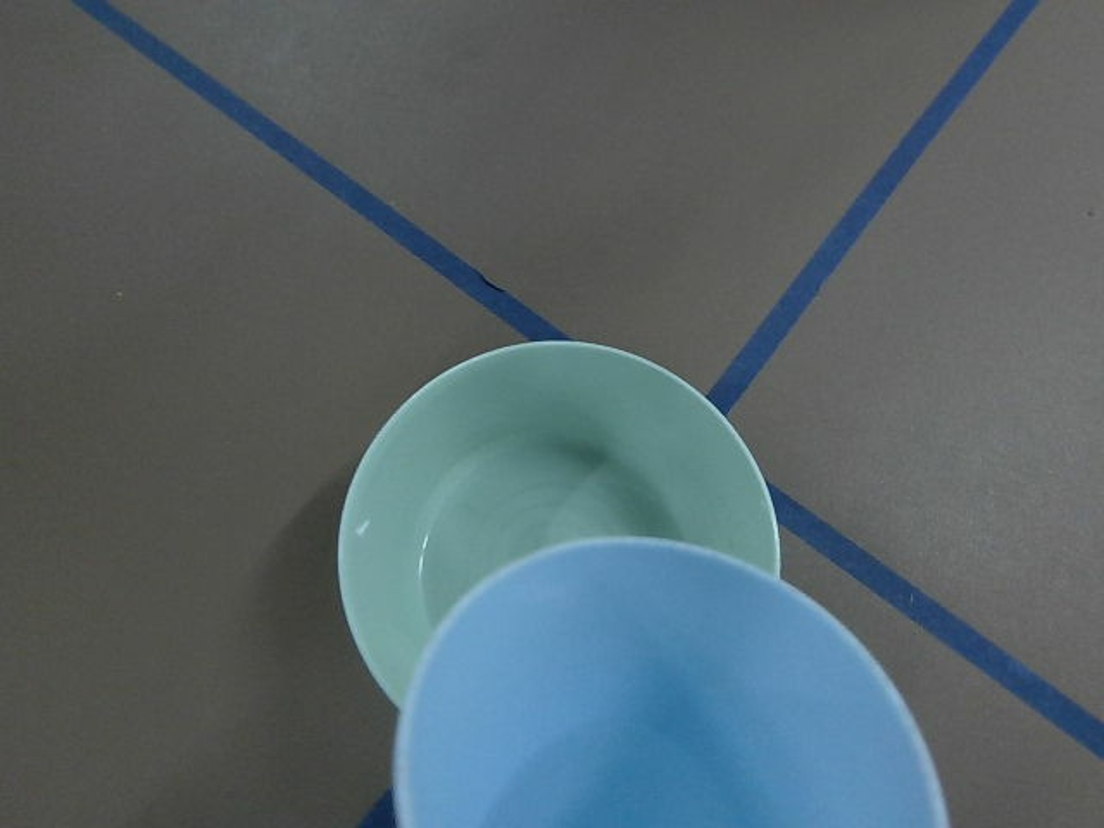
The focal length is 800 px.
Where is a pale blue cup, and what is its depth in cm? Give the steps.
Pixel: (639, 682)
Edges: (413, 683), (890, 683)
Size in the image = 890 - 413 = 477 px
True size: about 8.4 cm
Distance from the camera = focal length * true size / size in the image = 800 * 8.4 / 477 = 14.1 cm
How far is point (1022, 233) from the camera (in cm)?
31.8
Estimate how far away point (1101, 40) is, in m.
0.362
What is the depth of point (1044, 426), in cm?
28.5
